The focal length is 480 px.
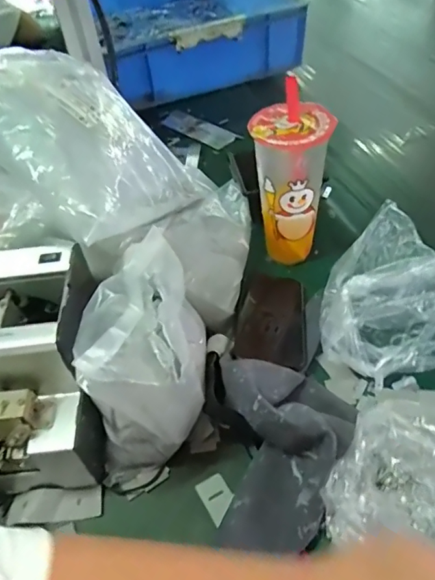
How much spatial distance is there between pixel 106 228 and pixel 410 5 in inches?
98.67

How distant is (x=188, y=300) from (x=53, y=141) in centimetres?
19.9

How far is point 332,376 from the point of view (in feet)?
1.654

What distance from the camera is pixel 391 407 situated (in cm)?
44.0

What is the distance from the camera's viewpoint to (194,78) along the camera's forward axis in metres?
0.950

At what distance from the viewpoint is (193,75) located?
3.099 feet

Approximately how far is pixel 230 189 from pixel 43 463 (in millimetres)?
416

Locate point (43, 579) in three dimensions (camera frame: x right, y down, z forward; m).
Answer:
(-0.102, 0.170, 0.269)

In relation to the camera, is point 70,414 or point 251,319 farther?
point 251,319

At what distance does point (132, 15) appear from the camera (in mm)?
1302

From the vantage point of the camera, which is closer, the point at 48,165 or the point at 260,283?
the point at 48,165

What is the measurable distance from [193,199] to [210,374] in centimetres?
23.4

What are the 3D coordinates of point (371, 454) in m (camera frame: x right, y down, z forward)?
(0.133, 0.143, 0.406)

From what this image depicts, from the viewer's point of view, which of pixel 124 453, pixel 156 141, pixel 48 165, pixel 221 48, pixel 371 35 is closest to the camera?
pixel 124 453

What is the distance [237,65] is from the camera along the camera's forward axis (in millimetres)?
965

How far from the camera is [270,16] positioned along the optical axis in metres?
0.924

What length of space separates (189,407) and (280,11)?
80.7 cm

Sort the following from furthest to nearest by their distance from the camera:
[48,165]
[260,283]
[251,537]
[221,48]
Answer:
[221,48]
[260,283]
[48,165]
[251,537]

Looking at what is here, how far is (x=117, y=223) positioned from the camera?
1.504 feet

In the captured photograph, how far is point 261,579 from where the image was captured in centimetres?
29.1

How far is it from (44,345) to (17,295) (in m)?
0.093

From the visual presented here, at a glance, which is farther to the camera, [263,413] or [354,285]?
[354,285]

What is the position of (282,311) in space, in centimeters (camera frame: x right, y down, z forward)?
(9.1, 3.0, 66.8)
